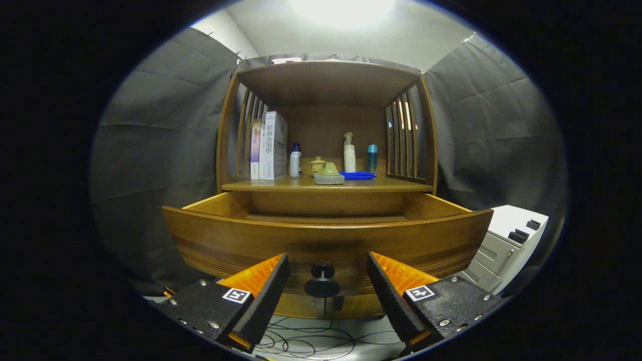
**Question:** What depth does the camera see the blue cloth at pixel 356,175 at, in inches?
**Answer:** 20.6

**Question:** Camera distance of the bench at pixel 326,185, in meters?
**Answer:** 0.369

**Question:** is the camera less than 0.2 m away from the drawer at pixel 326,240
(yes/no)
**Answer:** yes

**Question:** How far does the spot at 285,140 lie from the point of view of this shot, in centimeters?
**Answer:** 60.2

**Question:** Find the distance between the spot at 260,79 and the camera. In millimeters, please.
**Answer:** 373

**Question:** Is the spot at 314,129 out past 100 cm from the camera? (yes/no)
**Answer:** no

